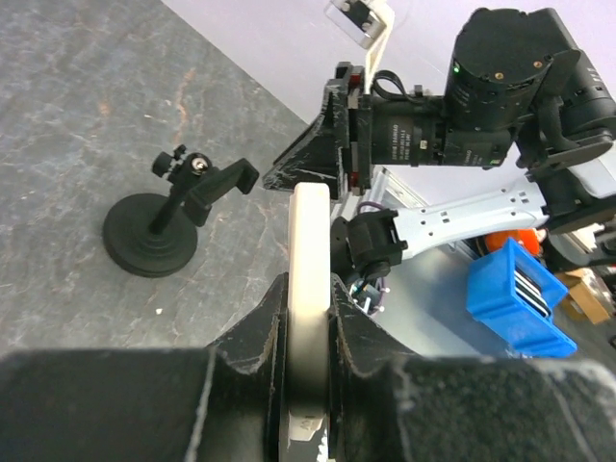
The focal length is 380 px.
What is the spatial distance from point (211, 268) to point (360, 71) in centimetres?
32.6

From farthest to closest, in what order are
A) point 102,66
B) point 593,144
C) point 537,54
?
point 102,66 > point 593,144 > point 537,54

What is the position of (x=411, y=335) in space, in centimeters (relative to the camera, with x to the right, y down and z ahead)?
(17.3, 18.2, 66.4)

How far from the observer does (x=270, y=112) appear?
70.4 cm

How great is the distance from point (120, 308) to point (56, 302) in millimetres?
62

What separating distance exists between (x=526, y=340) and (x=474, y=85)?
2.390 feet

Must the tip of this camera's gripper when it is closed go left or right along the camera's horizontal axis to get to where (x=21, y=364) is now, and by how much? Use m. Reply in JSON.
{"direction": "left", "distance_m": 0.025}

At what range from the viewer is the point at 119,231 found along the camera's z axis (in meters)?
0.444

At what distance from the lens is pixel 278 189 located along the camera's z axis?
354 mm

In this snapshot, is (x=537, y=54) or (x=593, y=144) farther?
(x=593, y=144)

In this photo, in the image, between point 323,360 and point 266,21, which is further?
point 266,21

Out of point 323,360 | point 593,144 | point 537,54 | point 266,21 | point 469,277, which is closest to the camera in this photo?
point 323,360

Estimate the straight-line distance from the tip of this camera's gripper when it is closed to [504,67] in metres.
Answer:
0.174

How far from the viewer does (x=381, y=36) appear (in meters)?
0.260

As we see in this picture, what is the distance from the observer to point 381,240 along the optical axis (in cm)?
50.9

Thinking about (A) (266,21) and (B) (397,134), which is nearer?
(B) (397,134)

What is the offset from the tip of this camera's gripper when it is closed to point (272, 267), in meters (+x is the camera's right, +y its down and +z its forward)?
(-0.059, 0.034, 0.415)

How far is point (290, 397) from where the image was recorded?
0.321 feet

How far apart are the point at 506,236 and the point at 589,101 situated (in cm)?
62.2

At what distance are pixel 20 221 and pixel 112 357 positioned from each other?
1.561 ft

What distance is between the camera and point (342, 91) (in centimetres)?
27.4

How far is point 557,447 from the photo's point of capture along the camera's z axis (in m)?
0.029

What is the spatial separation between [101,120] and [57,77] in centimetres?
7.7

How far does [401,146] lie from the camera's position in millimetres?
300

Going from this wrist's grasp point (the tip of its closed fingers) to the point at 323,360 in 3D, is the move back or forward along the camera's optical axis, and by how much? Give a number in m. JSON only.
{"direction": "back", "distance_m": 0.051}

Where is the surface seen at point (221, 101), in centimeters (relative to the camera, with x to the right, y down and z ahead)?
(-15.7, -22.4, 64.3)

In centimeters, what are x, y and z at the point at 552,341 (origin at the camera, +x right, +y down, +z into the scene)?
(47.9, 21.8, 74.7)
